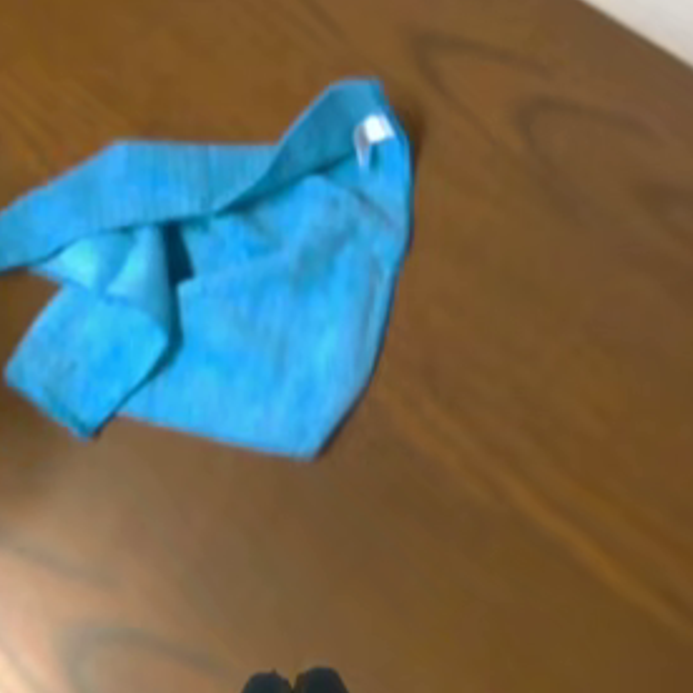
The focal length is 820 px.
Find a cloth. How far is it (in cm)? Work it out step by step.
Location: (219, 249)
Edge pixels: (12, 355), (405, 247)
Apparent span = sqrt((405 - 12)**2 + (355 - 247)**2) = 408 px
Actual span ~ 26.4 cm
Distance = focal length * actual span / apparent span = 820 * 26.4 / 408 = 53.1 cm
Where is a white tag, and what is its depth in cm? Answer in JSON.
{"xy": [375, 131], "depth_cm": 52.9}
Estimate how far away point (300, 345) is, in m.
0.525
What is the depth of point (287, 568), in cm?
50.0
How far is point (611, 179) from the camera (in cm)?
55.6
